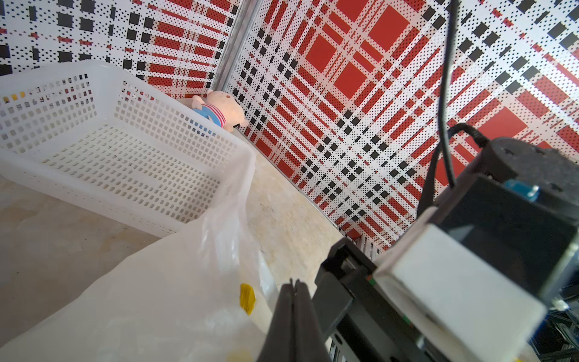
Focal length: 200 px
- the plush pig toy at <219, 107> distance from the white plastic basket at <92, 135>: 29.2 cm
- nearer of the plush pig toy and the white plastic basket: the white plastic basket
